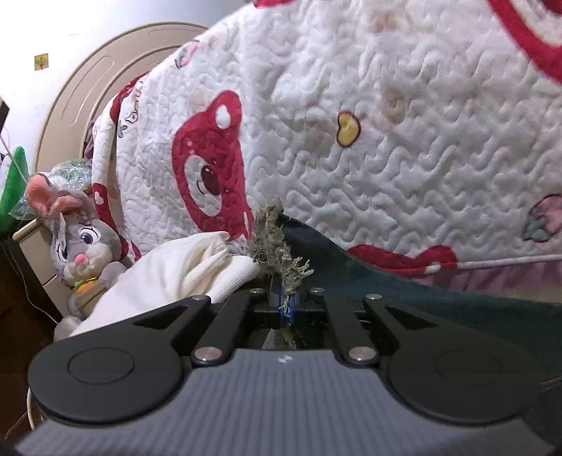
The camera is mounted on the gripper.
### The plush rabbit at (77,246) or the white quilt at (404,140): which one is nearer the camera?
The white quilt.

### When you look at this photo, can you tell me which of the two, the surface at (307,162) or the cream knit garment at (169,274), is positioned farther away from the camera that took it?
The surface at (307,162).

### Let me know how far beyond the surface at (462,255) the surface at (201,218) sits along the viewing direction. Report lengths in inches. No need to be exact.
8 inches.

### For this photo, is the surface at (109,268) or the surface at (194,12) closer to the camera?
The surface at (109,268).

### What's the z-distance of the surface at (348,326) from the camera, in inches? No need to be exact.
3 inches.

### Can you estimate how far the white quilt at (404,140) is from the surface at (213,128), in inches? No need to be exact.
12 inches.

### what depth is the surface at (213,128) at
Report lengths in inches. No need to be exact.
16 inches.

